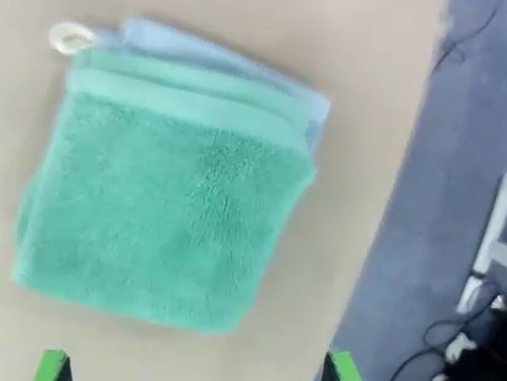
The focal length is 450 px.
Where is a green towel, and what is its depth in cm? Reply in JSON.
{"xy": [170, 182], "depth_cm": 27.1}
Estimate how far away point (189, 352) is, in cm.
37.8
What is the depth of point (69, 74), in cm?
30.7
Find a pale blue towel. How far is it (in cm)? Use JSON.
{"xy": [143, 36], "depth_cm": 28.0}
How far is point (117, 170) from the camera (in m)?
0.274
